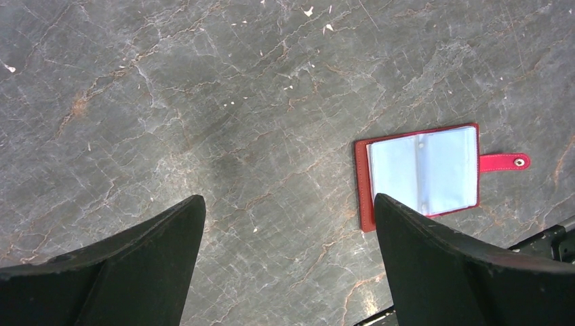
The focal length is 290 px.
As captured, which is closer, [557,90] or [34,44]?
[34,44]

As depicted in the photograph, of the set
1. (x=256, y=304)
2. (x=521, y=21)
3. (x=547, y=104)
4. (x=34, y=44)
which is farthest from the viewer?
(x=547, y=104)

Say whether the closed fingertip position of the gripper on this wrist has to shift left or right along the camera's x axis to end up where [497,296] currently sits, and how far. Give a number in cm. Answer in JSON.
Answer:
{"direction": "right", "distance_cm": 4.4}

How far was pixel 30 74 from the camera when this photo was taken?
0.819 feet

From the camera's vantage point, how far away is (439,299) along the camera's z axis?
0.274ft

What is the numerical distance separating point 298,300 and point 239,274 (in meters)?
0.076

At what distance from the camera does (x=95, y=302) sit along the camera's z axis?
0.066 metres

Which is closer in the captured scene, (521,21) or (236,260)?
(236,260)

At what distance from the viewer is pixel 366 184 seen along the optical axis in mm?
324

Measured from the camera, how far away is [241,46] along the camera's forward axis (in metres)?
0.282

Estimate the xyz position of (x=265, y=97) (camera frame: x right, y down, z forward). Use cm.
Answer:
(-2.7, -6.6, 29.3)

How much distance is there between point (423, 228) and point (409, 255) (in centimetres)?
1.4

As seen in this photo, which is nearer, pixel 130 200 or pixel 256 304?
pixel 130 200

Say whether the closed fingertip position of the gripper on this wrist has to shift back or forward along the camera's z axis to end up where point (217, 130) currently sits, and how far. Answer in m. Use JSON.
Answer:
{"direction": "forward", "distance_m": 0.139}

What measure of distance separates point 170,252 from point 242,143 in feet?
0.643

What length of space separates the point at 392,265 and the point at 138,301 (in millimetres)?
94

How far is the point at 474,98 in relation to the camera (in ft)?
1.128

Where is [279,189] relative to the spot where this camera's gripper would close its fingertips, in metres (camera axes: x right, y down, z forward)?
(-0.011, 0.008, 0.160)

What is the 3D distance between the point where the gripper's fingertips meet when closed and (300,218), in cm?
17.4

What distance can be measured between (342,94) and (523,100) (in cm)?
23.7

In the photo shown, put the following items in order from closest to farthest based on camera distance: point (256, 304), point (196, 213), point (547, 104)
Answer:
point (196, 213) < point (256, 304) < point (547, 104)

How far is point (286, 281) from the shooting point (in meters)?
0.325

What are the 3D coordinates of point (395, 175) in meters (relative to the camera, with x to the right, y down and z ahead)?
(0.114, 0.013, 0.325)

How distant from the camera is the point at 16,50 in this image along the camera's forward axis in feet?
0.805

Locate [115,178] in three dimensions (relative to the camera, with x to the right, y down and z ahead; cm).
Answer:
(-16.7, 1.4, 27.5)

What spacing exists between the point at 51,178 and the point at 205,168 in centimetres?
13.5

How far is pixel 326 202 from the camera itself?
1.058 ft
